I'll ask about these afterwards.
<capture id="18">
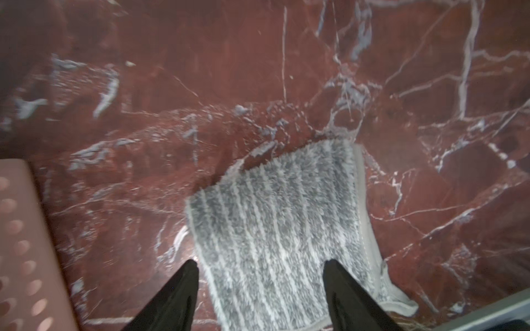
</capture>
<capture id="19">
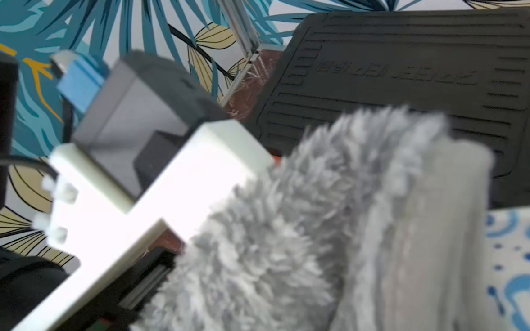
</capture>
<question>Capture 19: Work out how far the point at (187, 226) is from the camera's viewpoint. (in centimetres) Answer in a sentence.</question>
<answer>Measured from the camera, the point at (187, 226) is 7.8 cm away.</answer>
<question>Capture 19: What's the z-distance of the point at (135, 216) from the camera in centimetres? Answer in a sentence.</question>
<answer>The estimated depth of the point at (135, 216) from the camera is 8.0 cm.</answer>
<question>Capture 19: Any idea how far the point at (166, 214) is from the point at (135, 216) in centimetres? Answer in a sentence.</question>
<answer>The point at (166, 214) and the point at (135, 216) sit about 0.8 cm from each other.</answer>
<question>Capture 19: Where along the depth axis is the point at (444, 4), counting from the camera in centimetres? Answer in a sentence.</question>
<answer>The point at (444, 4) is at a depth of 44.2 cm.</answer>
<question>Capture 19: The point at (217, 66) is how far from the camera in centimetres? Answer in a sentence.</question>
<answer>The camera sees the point at (217, 66) at a depth of 68.7 cm.</answer>
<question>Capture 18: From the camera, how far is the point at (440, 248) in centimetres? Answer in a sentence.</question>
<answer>Seen from the camera, the point at (440, 248) lies at a depth of 15.5 cm.</answer>
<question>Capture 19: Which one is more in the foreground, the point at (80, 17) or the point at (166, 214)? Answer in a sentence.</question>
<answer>From the camera's viewpoint, the closer of the point at (80, 17) and the point at (166, 214) is the point at (166, 214).</answer>
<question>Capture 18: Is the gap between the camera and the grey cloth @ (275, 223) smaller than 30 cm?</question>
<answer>Yes.</answer>
